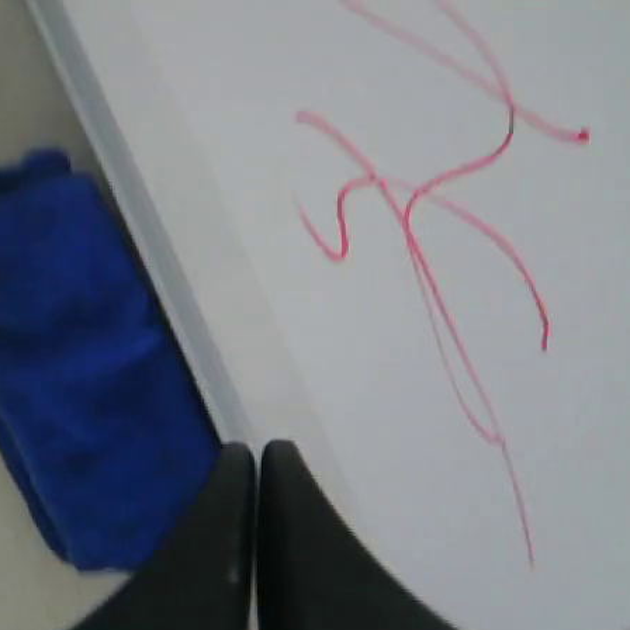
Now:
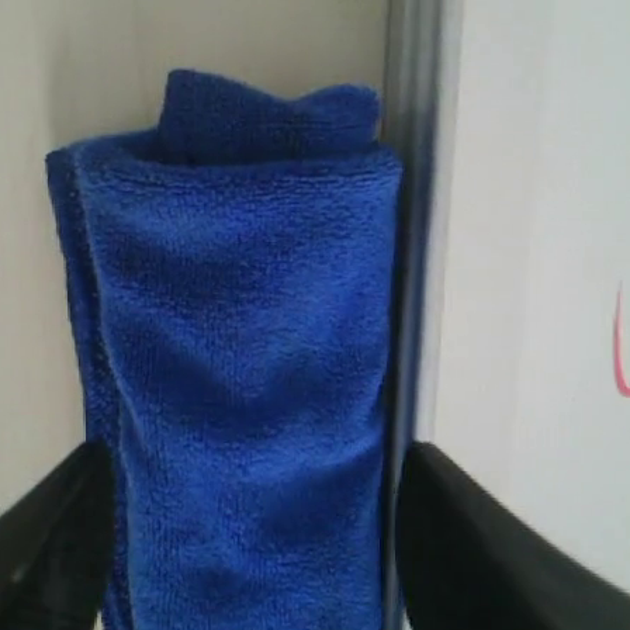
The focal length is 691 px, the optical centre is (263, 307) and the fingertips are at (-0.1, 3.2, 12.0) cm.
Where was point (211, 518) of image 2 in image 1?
[59, 415]
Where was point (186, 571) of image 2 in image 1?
[59, 456]
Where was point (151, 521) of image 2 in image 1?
[25, 435]
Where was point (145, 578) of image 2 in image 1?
[37, 471]
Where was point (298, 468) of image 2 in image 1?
[105, 365]
